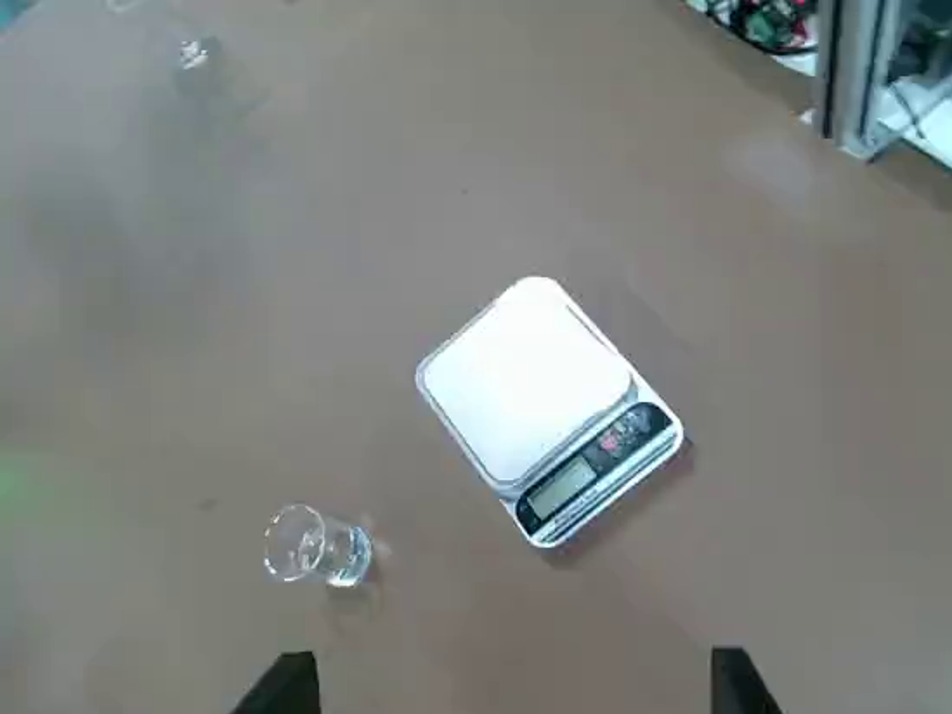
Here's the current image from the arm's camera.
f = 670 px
For the tool tip to get to the balance seen at (548, 411), move it zero centimetres to the right, two centimetres up and thirty-eight centimetres forward.
